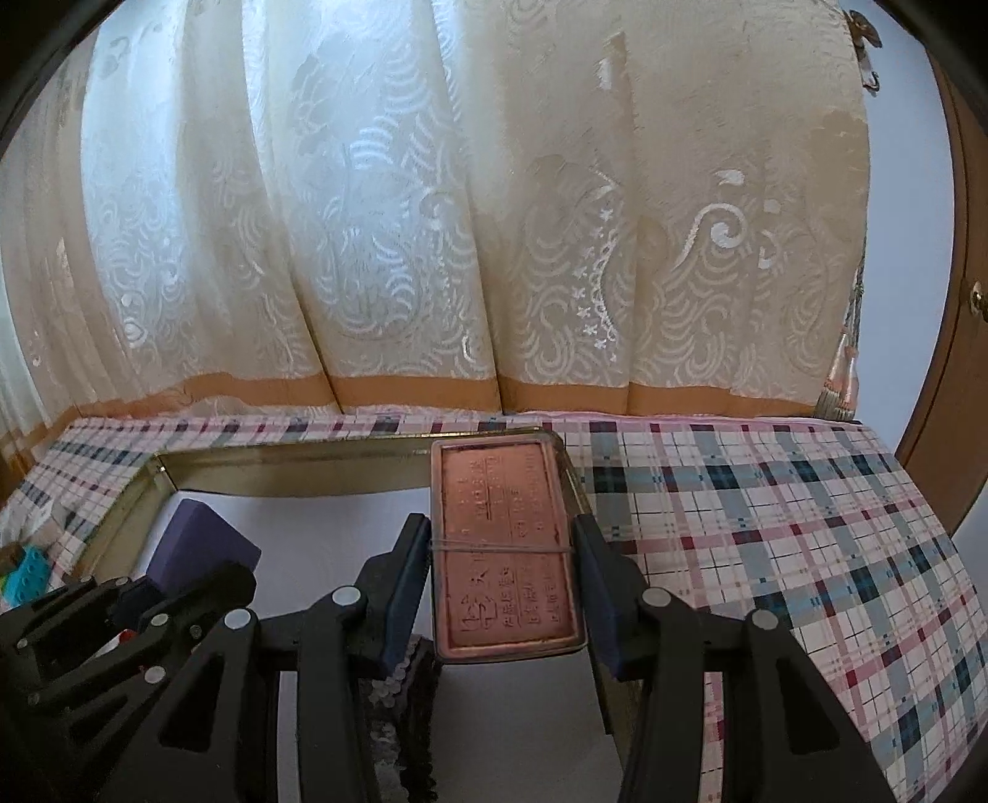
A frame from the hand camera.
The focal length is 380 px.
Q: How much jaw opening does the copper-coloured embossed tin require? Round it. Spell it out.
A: Four centimetres.
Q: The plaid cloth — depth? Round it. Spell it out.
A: Nineteen centimetres.
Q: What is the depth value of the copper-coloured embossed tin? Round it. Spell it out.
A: Eleven centimetres.
